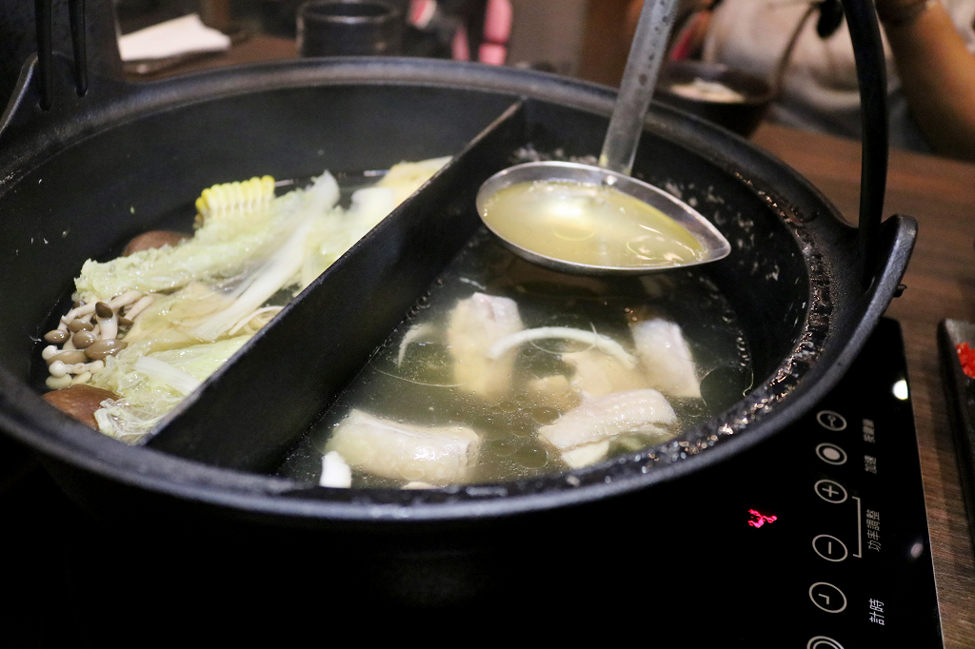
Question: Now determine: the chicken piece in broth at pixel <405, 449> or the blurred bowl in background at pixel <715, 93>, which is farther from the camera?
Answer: blurred bowl in background

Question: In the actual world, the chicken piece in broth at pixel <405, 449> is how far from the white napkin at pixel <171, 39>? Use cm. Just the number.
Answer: 52.8

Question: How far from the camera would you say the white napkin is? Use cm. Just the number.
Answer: 65.1

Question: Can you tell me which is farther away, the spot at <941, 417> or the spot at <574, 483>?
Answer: spot at <941, 417>

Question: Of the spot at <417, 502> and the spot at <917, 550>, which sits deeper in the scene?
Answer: spot at <917, 550>

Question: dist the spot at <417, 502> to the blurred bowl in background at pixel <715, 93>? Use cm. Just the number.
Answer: 51.3

